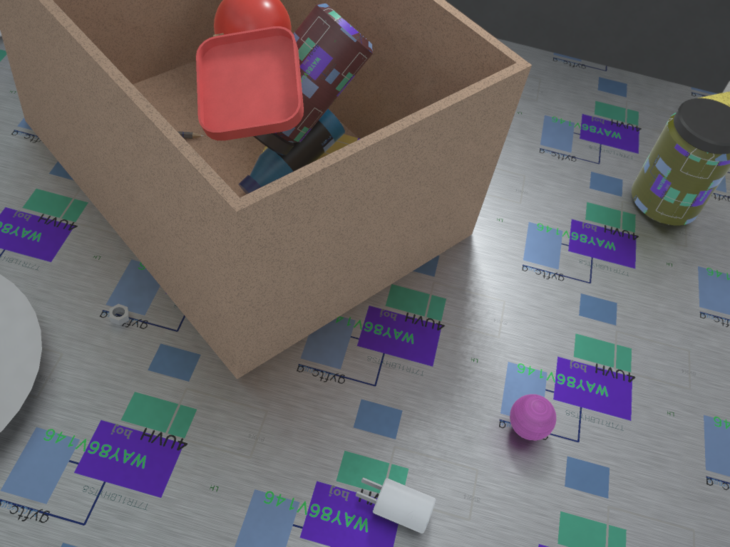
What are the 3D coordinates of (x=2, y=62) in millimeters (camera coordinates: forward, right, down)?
(917, -419, -244)

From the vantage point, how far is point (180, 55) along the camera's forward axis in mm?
936

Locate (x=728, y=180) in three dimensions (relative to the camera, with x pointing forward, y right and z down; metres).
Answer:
(0.948, 0.434, -0.111)

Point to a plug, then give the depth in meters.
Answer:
(401, 504), 0.621 meters

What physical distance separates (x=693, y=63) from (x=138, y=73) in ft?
3.09

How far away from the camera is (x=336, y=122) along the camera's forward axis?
78.2 centimetres

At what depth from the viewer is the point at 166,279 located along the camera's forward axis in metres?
0.73

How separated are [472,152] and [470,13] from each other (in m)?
0.76

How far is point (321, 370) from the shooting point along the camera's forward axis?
2.351 ft

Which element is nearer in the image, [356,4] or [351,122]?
[356,4]

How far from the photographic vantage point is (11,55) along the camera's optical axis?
0.79 meters

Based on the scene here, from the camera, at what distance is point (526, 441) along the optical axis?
2.292ft

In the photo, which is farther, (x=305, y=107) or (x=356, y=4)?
(x=356, y=4)

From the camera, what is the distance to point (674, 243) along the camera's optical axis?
0.87 m

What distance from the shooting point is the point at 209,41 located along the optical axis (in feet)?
2.31

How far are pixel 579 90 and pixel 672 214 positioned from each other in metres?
0.24

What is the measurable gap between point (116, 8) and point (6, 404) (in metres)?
0.43

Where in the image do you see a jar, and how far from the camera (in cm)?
[685, 163], 81.7 cm
